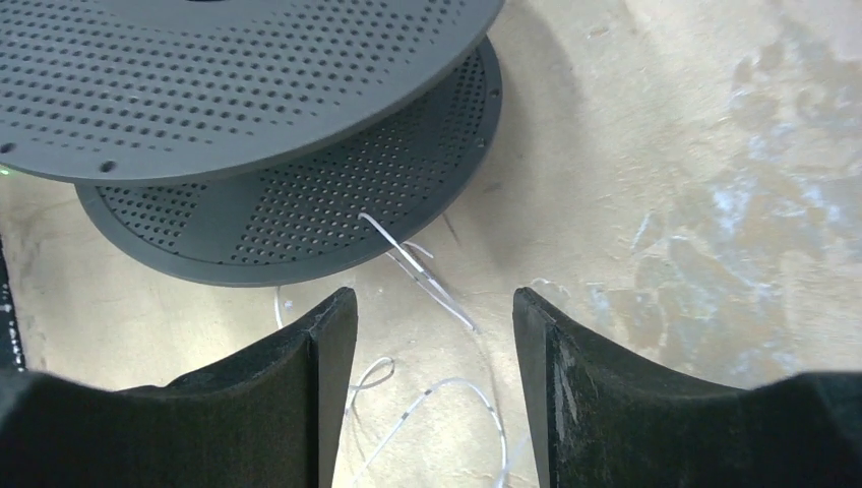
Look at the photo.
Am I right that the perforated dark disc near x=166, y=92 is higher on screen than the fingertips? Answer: yes
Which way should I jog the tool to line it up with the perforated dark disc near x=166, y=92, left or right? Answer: left
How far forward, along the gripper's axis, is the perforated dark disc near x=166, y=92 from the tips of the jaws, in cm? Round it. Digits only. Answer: 2
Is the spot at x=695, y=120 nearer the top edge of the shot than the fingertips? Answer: yes
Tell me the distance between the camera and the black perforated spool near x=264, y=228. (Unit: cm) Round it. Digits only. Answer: 17
